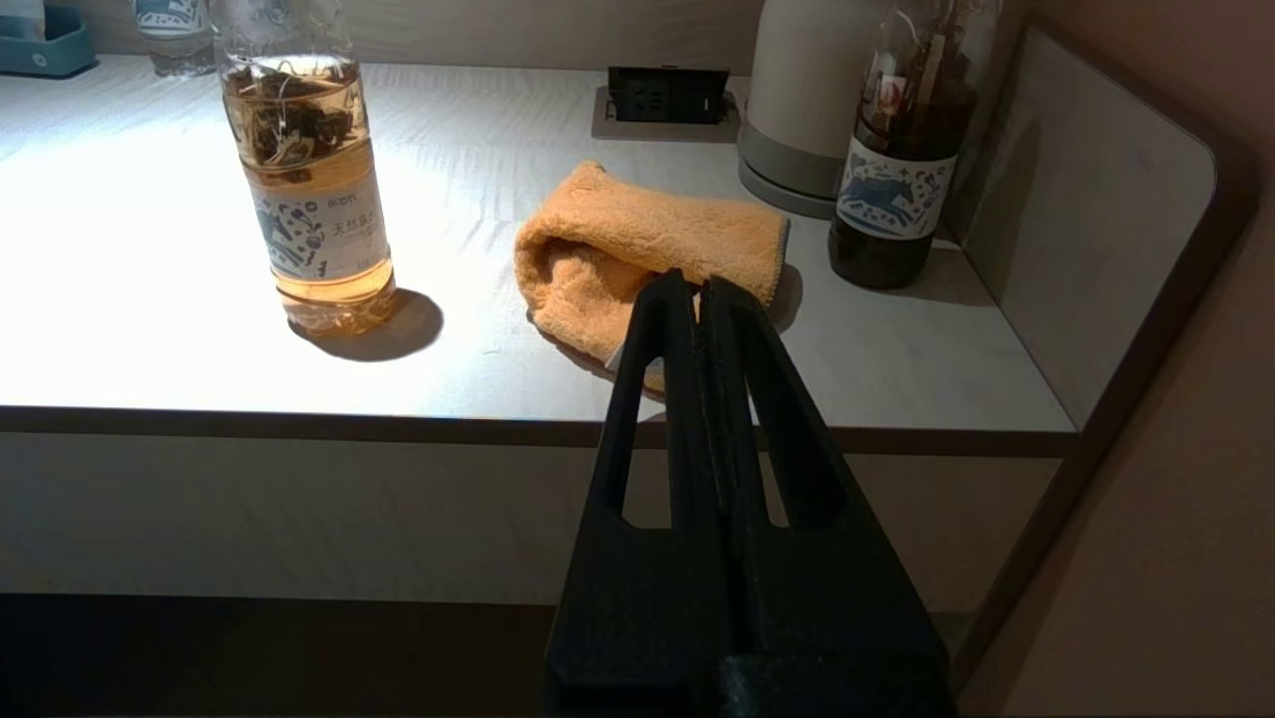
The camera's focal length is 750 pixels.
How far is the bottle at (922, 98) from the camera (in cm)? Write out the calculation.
True size ~ 6.1 cm
Endpoints: (865, 82), (973, 113)
Size in pixels = sqrt((973 - 865)**2 + (113 - 82)**2) = 112 px
Distance from the camera = focal length * true size / size in pixels = 750 * 6.1 / 112 = 40.8 cm
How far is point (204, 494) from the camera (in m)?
0.408
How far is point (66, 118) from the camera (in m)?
0.647
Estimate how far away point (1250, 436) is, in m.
0.314
